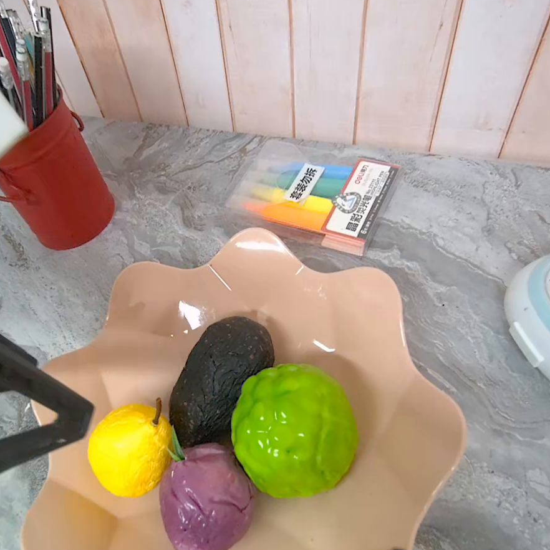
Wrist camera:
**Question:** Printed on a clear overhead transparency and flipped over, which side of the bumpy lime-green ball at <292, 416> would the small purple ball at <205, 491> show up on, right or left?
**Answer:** right

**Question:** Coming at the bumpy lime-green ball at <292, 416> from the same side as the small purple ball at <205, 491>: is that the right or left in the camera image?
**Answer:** left

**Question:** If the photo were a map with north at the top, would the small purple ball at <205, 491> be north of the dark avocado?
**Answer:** no

